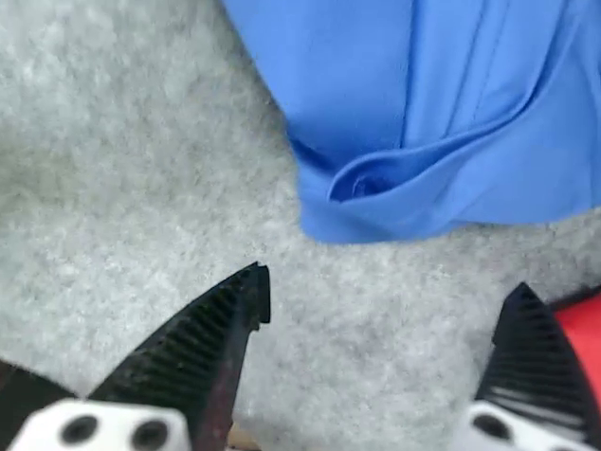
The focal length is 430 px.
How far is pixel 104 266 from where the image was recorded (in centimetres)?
21.0

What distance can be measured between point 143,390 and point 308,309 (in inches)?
5.66

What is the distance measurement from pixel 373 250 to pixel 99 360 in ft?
0.536

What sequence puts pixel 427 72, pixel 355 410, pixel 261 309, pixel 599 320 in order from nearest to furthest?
1. pixel 261 309
2. pixel 427 72
3. pixel 599 320
4. pixel 355 410

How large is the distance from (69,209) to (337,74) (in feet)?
0.439

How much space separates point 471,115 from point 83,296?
0.197 metres

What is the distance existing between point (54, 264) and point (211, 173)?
93mm

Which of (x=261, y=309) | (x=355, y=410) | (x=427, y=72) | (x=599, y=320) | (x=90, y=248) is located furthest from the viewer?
(x=355, y=410)

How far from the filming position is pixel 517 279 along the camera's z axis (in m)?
0.207

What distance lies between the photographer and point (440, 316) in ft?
0.723

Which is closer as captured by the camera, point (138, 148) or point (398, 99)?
point (398, 99)

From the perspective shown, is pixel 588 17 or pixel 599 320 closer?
pixel 588 17

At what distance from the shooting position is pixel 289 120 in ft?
0.533

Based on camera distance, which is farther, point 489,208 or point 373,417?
point 373,417

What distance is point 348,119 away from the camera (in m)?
0.162

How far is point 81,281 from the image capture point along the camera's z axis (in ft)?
0.702

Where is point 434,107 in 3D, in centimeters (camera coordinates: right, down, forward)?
(4.9, -4.3, 15.7)

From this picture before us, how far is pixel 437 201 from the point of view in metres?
0.165

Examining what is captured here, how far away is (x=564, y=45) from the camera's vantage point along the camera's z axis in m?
0.143

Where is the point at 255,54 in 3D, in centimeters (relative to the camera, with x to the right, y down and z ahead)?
(-1.6, -6.0, 15.2)

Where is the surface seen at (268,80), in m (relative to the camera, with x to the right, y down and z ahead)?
(-0.011, -0.053, 0.155)

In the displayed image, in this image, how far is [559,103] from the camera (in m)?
0.150

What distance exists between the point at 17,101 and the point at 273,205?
112 mm
